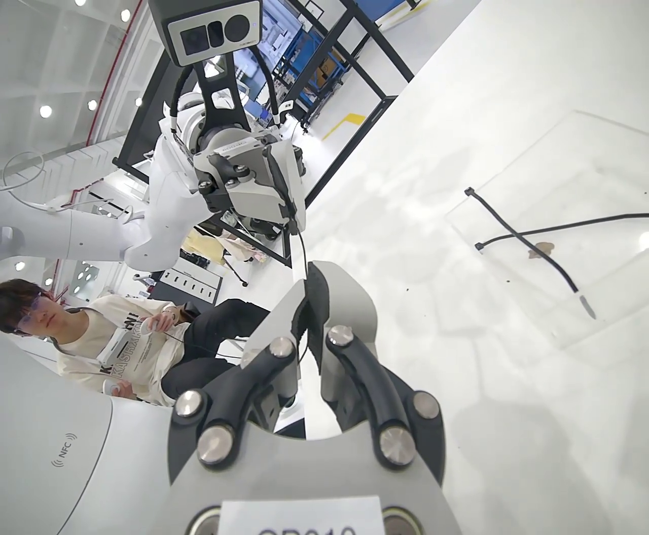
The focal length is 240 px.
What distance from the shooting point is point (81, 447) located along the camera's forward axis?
0.264 m

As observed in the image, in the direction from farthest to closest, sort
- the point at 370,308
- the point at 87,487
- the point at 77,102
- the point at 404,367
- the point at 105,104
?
the point at 105,104
the point at 77,102
the point at 87,487
the point at 404,367
the point at 370,308

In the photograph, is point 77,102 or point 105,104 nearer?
point 77,102

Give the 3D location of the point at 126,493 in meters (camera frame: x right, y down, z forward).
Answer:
(-0.231, 0.269, 0.273)

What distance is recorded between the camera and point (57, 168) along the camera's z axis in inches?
103.87

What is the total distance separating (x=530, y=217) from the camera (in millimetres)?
172

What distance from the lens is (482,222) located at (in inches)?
7.93

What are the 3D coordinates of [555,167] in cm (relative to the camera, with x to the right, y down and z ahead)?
(17.4, -7.4, 17.1)

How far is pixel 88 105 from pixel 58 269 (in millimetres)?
2187

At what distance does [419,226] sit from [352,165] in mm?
247

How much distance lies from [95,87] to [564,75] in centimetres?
444.8

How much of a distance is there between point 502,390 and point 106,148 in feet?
15.425

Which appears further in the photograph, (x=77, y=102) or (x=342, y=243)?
(x=77, y=102)

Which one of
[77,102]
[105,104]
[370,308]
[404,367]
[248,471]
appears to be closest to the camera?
[248,471]

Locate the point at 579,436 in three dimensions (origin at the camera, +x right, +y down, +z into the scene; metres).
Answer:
(0.126, 0.082, 0.109)

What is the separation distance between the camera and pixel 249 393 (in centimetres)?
6.5

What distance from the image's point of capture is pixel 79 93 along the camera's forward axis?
2.610m

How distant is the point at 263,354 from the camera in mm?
75

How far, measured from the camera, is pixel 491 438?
137 mm

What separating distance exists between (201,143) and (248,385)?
0.832ft

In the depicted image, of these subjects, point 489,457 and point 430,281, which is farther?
point 430,281

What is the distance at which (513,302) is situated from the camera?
15.9 cm

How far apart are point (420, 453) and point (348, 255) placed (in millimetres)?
282
